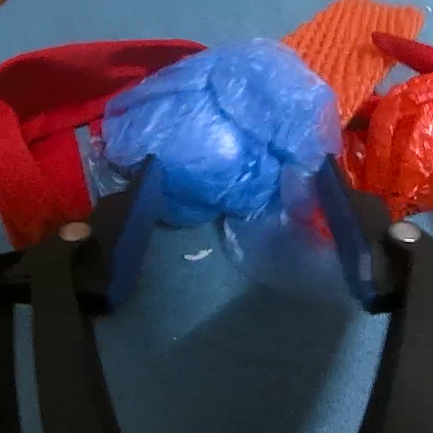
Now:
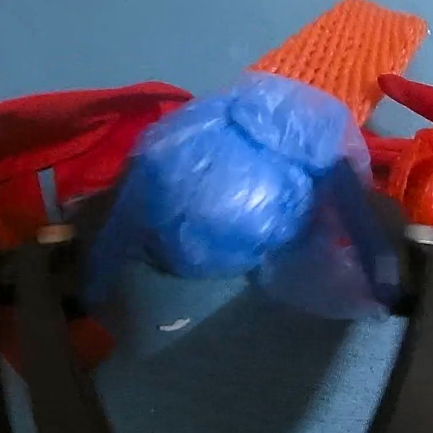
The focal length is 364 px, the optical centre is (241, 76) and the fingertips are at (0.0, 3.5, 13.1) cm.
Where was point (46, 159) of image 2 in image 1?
[81, 115]
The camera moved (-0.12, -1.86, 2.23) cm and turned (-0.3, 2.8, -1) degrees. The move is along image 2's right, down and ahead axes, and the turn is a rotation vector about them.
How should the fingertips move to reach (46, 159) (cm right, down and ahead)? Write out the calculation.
Same point in image 1: (81, 115)
Lens distortion: too large to triangulate
Depth by eye: about 13.8 cm
Right of the camera: about -8.4 cm
Down from the camera: about 3.6 cm
From the fingertips = (right, down, depth) - fingertips = (-8.4, 3.6, 13.8) - (0.0, 3.5, 13.1) = (-8.4, 0.1, 0.7) cm
Between the fingers? no
